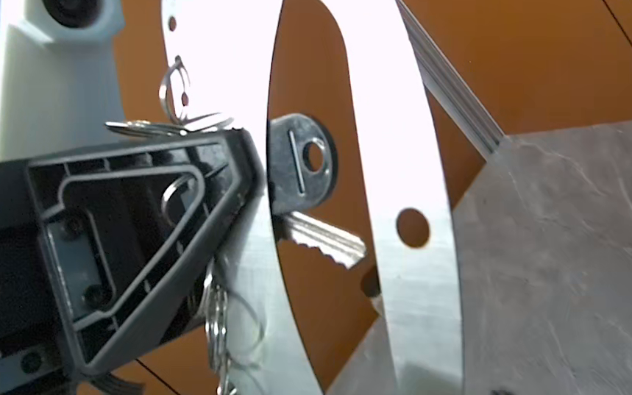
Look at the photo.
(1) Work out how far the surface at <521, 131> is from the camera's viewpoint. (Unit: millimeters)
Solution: It's 841 mm away.
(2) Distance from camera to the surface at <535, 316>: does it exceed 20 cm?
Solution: Yep.
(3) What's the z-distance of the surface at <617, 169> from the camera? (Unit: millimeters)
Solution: 605 mm, roughly.
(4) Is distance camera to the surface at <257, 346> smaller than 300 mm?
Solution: Yep.
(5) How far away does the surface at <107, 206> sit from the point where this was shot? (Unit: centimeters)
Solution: It's 16.6 cm away.
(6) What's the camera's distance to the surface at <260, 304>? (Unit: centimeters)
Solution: Somewhere near 14.1 cm.
